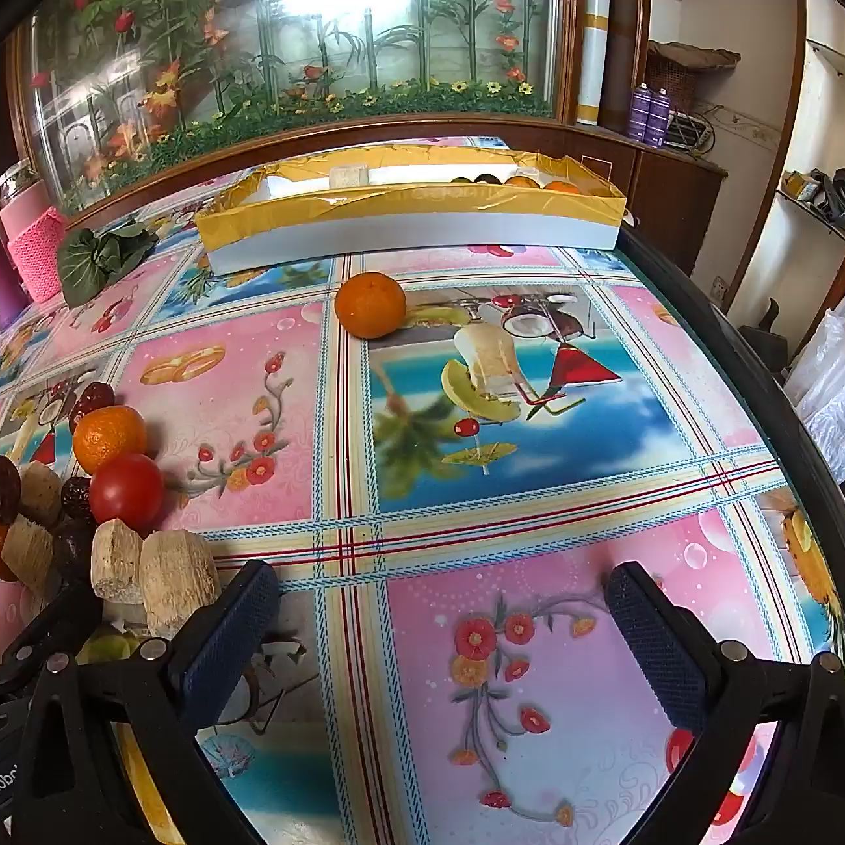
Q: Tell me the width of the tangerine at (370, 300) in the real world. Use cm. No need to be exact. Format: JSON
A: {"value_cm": 3}
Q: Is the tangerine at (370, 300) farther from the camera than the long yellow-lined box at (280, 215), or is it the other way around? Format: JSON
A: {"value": "long yellow-lined box"}
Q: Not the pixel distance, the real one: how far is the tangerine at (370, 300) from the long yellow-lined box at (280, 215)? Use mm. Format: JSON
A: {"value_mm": 106}
